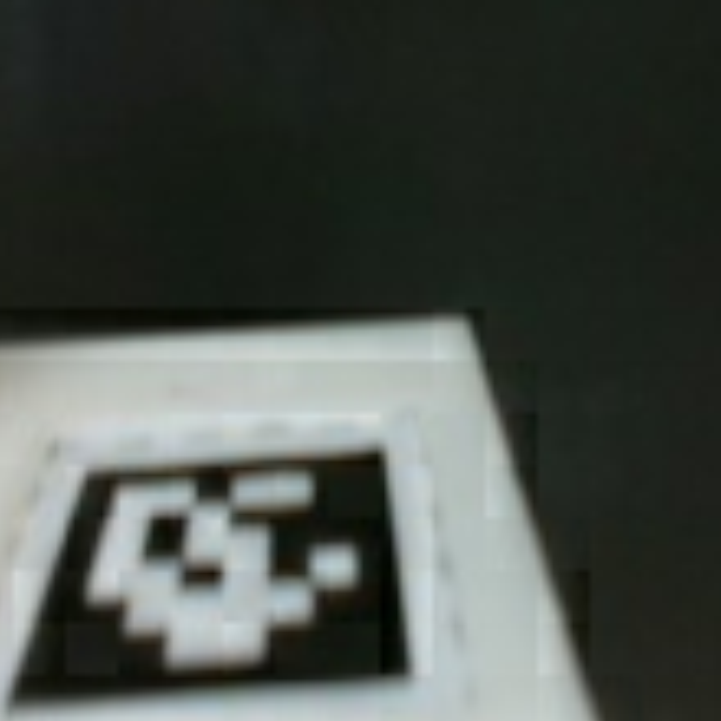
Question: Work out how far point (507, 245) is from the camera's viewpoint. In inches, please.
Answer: approx. 5.3 inches

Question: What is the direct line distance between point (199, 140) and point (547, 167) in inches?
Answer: approx. 1.8 inches

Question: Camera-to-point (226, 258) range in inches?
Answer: approx. 5.3 inches

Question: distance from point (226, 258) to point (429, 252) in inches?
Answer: approx. 1.0 inches

